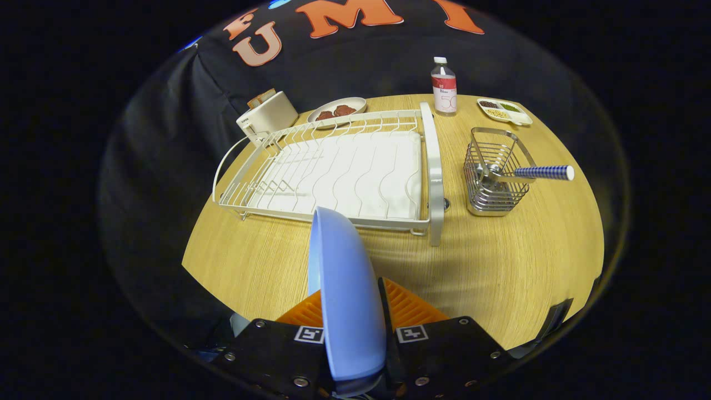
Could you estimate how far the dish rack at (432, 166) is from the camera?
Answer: Maybe 15 cm.
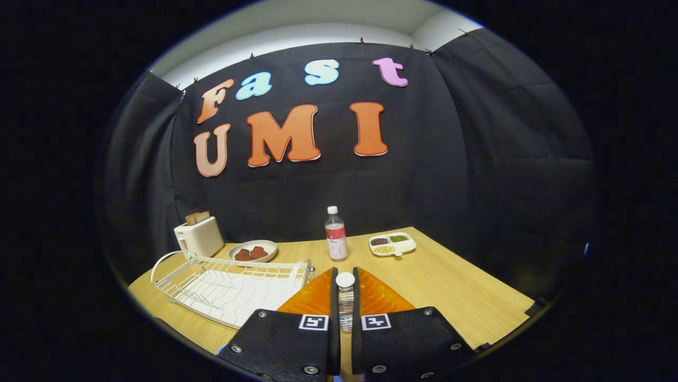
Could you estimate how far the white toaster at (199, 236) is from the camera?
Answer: Maybe 44 cm.
